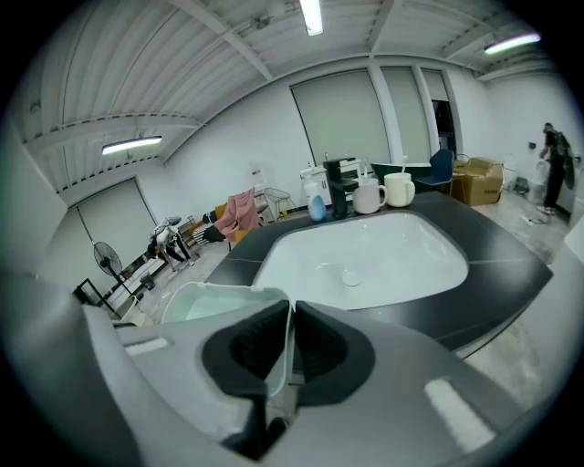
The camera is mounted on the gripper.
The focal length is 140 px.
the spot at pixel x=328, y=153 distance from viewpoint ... 97 in
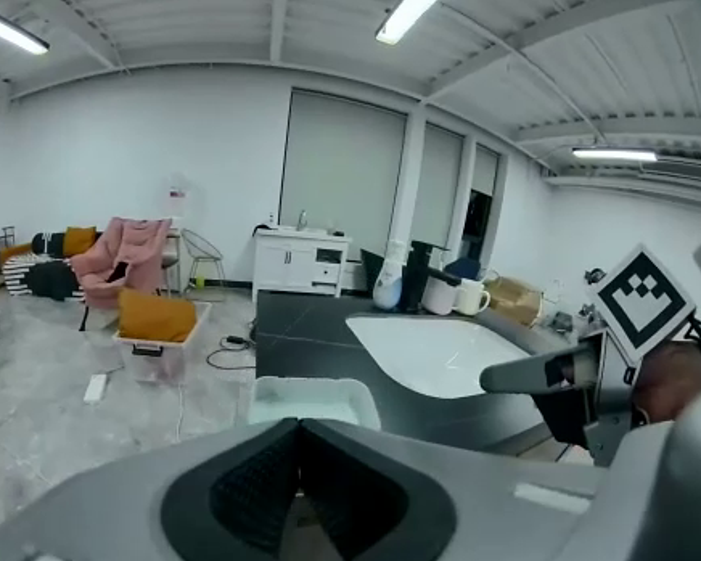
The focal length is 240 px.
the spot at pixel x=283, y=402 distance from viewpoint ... 9 in
